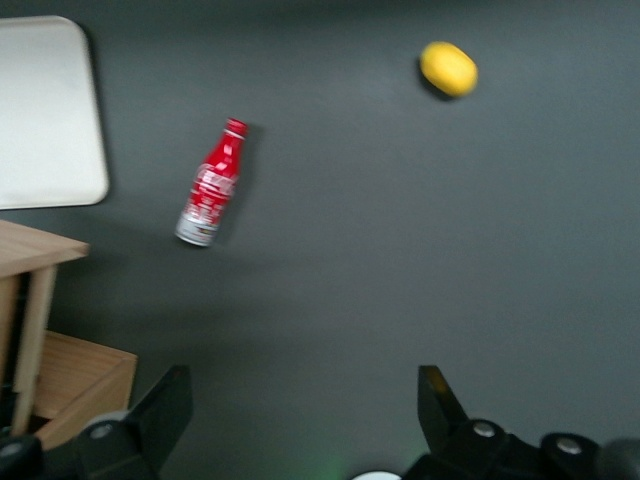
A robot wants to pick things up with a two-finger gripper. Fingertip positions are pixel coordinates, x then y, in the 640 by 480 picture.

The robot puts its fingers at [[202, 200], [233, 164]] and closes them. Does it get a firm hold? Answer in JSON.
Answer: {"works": false, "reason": "too_narrow"}

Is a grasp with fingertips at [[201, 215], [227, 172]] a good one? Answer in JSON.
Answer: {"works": false, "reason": "too_narrow"}

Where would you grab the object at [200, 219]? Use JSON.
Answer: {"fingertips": [[195, 173], [240, 192]]}

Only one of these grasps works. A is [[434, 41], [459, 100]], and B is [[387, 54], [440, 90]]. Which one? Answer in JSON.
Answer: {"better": "A", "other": "finger_hits_object"}

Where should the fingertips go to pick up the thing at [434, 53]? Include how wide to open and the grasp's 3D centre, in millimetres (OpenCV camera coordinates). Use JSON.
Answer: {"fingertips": [[430, 92], [463, 49]], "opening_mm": 73, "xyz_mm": [172, -239, 539]}

